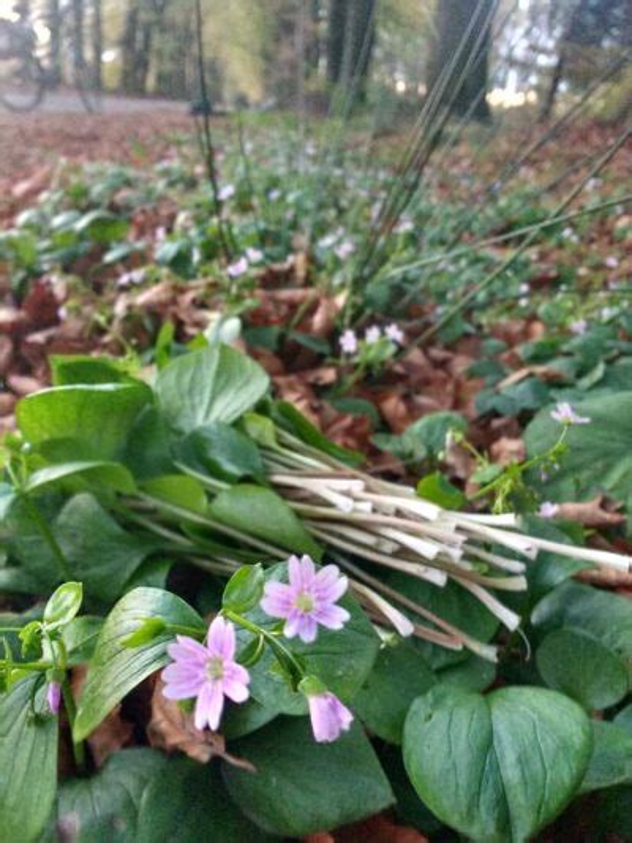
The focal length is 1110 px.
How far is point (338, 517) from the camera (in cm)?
26.6
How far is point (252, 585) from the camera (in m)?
0.188
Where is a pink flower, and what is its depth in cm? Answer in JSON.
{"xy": [206, 672], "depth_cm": 18.0}
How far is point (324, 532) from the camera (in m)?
0.269
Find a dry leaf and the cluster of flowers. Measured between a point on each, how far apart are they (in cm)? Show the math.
Dry leaf: pixel (185, 733), depth ≈ 21.6 cm
Cluster of flowers: pixel (231, 676), depth ≈ 17.8 cm
Gap in the image plane ≈ 2.3 cm
Depth gap = 21.6 - 17.8 = 3.8 cm
Distance = √(gap in the image plane² + depth gap²) = √(2.3² + 3.8²) = 4.4 cm
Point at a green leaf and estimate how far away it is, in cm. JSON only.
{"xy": [305, 778], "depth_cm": 20.9}
